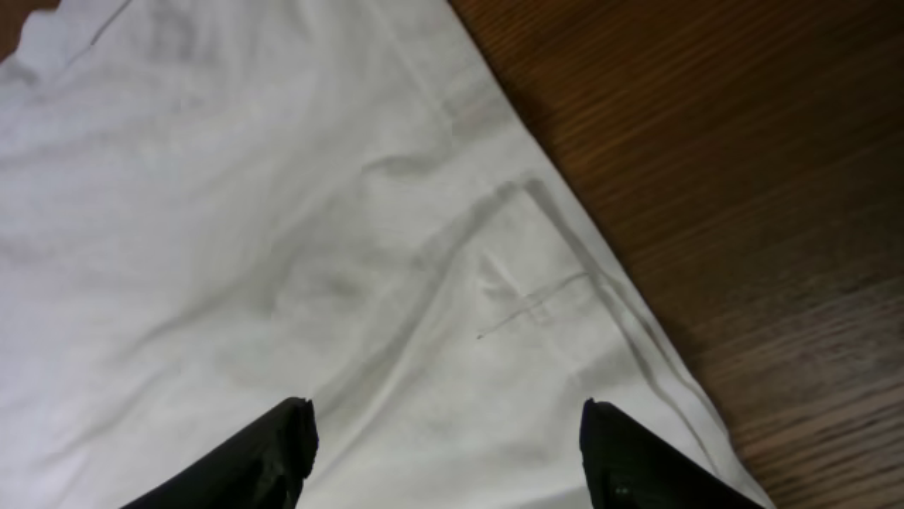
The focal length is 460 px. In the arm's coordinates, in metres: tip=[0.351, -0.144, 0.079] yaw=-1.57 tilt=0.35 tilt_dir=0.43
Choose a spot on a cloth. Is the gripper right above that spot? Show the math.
Cloth: at (297, 226)
Going straight down, the gripper lands at: (482, 316)
Offset right in the image ≈ -0.079 m
Offset up in the image ≈ 0.035 m
Image right, in the arm's axes = (cos(yaw), sin(yaw)) = (cos(-1.57), sin(-1.57)) = (0.001, -1.000)
Image up, in the arm's axes = (-sin(yaw), cos(yaw)) = (1.000, 0.001)
Move = offset right × image right + offset up × image up = -0.079 × (0.001, -1.000) + 0.035 × (1.000, 0.001) = (0.035, 0.079) m
Target = tip + move = (0.351, -0.144) + (0.035, 0.079) = (0.386, -0.065) m
Distance to move = √(0.035² + 0.079²) = 0.086 m
Lined up (within 0.02 m)? 0.086 ≥ 0.02, so no
